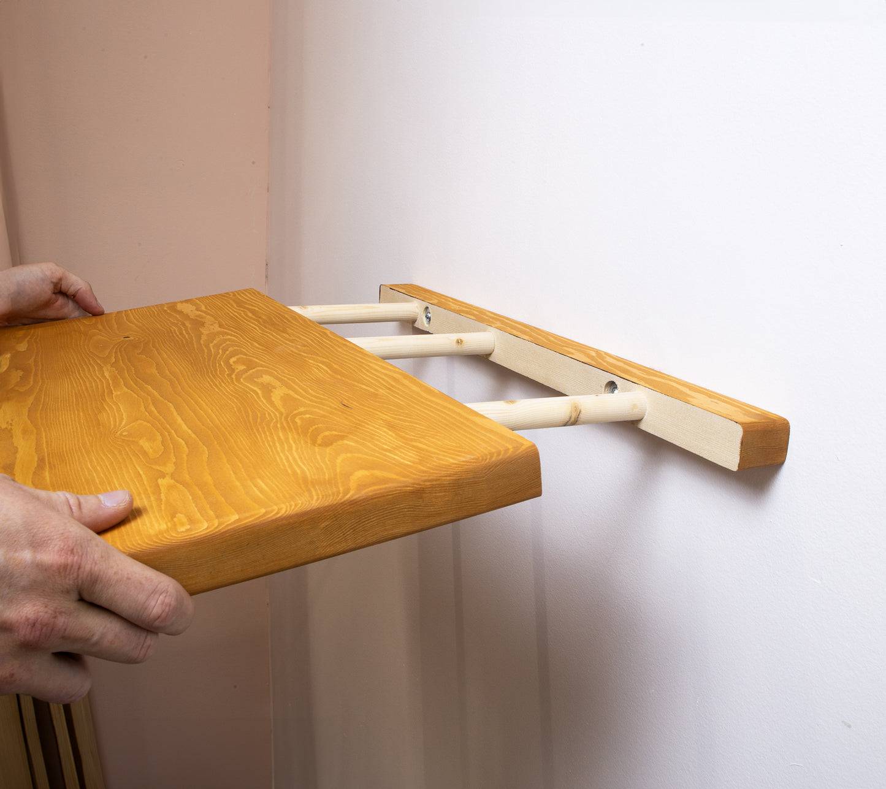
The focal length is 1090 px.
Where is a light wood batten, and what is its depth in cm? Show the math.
Position in the image: (603, 369)
Endpoints: (382, 288), (783, 450)
Size in the image = sqrt((783 - 382)^2 + (450 - 288)^2) = 432 px
Physical size: about 33.0 cm
Depth = focal length * physical size / size in the image = 1090 * 33.0 / 432 = 83.3 cm
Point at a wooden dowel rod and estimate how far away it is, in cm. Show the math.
Position in the image: (565, 411)
Endpoints: (469, 407), (645, 406)
Size in the image = sqrt((645 - 469)^2 + (407 - 406)^2) = 176 px
Physical size: about 12.5 cm
Depth = focal length * physical size / size in the image = 1090 * 12.5 / 176 = 77.4 cm
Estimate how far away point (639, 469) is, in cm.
88.1
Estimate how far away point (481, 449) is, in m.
0.636
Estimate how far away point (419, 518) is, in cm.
60.9
